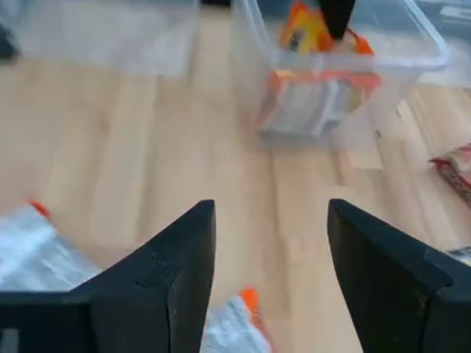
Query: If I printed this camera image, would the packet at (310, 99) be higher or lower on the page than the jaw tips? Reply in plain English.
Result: The packet at (310, 99) is higher in the camera image.
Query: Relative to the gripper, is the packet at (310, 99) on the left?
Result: no
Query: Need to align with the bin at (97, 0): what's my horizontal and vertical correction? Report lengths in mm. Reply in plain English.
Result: 160 mm to the left and 66 mm up in the end effector's frame.
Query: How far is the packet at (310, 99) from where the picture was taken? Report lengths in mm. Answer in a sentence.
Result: It's about 370 mm away.
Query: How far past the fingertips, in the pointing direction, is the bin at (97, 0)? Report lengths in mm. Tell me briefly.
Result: 319 mm from the fingertips.
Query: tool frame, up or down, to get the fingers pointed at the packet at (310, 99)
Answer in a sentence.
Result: For pointing at the packet at (310, 99), the required vertical shift in gripper coordinates is down.
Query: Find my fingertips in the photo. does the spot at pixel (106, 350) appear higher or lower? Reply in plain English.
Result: In the photo, the spot at pixel (106, 350) appears lower than the fingertips.
